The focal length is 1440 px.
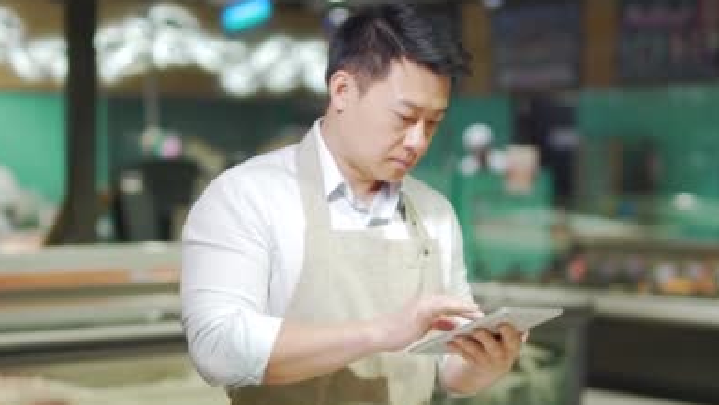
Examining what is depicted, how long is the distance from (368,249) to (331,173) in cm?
14

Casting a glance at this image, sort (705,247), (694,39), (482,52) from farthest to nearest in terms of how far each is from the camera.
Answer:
(482,52)
(694,39)
(705,247)

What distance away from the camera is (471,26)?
13.4 m

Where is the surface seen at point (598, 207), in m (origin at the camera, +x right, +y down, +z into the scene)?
(1.65, 0.03, 9.85)

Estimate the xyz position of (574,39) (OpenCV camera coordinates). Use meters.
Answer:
(1.82, -1.38, 12.10)

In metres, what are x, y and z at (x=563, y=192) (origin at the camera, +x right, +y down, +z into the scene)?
(1.86, -0.09, 13.02)

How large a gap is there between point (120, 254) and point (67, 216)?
86 centimetres

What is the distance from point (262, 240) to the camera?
236 cm

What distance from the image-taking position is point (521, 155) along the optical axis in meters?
10.5

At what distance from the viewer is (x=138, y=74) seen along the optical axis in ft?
46.8

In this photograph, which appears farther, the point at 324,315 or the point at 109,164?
the point at 109,164

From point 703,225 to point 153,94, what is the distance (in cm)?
674

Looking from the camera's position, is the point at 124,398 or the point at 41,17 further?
the point at 41,17

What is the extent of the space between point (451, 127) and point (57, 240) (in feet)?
21.0

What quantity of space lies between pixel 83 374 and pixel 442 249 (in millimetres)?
2618

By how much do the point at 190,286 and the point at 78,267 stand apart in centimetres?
477

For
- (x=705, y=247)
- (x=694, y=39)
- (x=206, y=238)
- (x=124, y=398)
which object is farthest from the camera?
(x=694, y=39)

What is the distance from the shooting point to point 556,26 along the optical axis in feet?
40.4

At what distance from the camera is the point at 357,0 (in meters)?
14.8

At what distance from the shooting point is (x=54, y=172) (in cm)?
1376

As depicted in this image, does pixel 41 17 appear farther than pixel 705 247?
Yes

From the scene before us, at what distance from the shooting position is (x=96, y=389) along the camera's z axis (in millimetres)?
5012

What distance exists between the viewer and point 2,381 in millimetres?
4773
